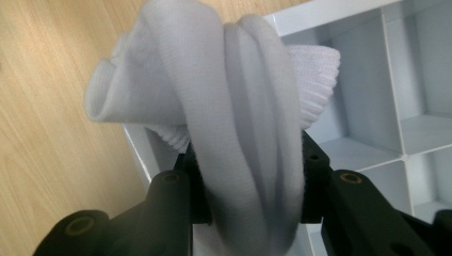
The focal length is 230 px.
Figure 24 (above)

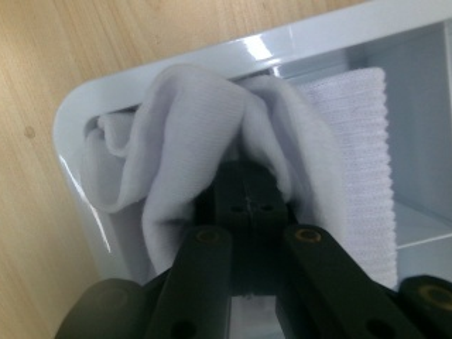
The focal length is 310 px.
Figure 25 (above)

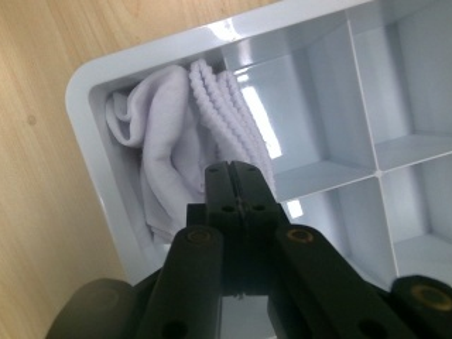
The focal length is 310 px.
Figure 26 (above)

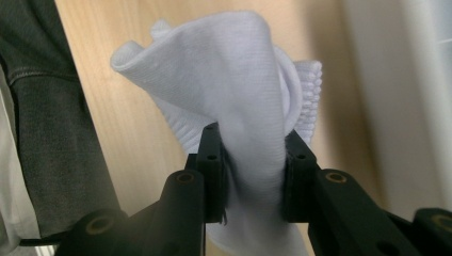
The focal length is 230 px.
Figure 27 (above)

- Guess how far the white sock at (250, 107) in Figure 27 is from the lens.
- 8.3 cm
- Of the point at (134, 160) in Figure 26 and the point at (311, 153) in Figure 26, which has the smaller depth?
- the point at (134, 160) in Figure 26
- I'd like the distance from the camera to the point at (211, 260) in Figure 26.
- 6.3 cm
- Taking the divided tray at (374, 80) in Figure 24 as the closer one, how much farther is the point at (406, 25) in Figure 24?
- 3.1 cm
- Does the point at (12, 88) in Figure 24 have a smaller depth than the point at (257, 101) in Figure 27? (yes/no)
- no
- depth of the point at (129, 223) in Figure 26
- 12.3 cm
